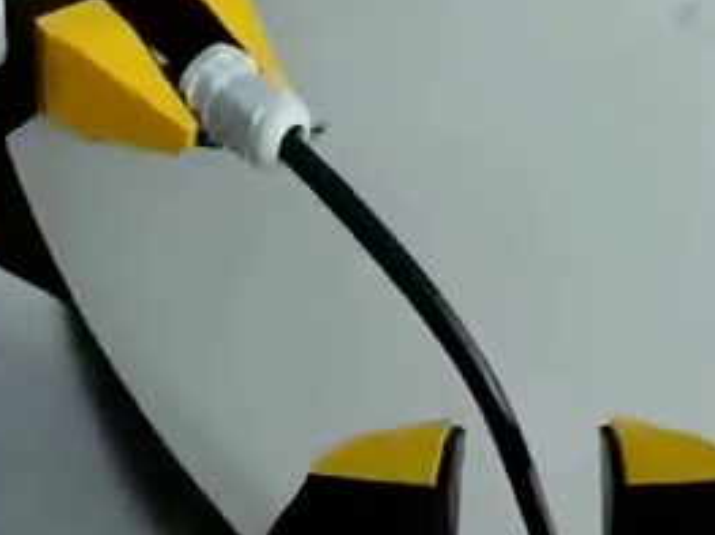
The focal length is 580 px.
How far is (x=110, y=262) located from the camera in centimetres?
39.4

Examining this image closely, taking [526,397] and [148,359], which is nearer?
[526,397]

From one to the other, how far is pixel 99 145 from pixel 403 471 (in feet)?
1.591

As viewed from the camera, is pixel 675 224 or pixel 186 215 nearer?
pixel 675 224

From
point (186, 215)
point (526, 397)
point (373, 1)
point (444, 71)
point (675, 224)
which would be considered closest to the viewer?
point (526, 397)

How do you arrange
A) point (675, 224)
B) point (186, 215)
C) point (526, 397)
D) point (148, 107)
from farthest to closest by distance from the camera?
point (186, 215)
point (675, 224)
point (526, 397)
point (148, 107)

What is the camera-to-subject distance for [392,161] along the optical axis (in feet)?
1.352

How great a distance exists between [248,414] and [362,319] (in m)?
0.086

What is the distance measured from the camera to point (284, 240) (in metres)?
0.381

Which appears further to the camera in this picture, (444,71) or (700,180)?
(444,71)

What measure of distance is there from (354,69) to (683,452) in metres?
0.468

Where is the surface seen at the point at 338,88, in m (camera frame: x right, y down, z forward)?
(-0.020, -0.152, 0.482)

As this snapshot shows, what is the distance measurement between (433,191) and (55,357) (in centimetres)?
28.5

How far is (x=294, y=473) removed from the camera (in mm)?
282

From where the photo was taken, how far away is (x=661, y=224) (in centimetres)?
33.4

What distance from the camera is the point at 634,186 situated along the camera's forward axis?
1.173 ft

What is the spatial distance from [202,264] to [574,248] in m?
0.241

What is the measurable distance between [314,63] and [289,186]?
0.164 metres

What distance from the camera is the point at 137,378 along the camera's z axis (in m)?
0.332

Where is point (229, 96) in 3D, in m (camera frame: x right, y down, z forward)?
(-0.029, -0.035, 0.120)

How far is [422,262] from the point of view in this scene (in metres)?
0.351

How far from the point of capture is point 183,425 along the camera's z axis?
0.309 meters

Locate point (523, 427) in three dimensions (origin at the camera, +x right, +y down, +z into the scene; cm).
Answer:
(7.9, 8.3, 27.5)
